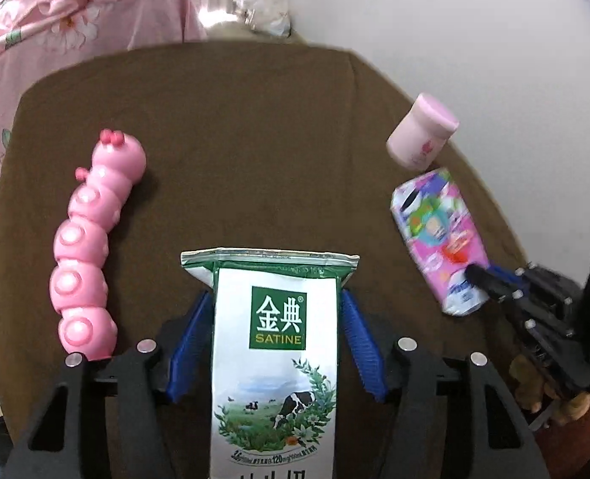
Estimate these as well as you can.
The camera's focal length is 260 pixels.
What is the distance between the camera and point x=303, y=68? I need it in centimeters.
It's roughly 29.1 cm from the lens.
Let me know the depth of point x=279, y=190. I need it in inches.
About 7.0 in.
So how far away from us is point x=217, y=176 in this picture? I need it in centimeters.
17.0 cm, roughly.
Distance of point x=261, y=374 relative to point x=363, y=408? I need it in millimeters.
Around 79 mm, point to point.
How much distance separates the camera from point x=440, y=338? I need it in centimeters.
15.9 cm from the camera.
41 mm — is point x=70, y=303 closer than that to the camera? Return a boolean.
false
